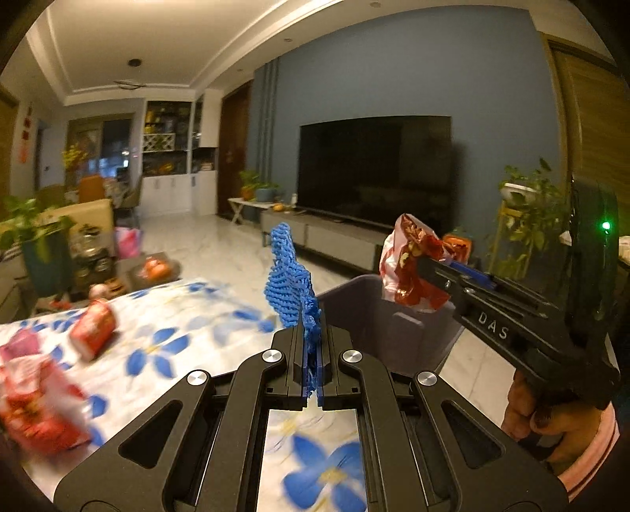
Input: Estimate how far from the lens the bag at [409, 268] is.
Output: 189mm.
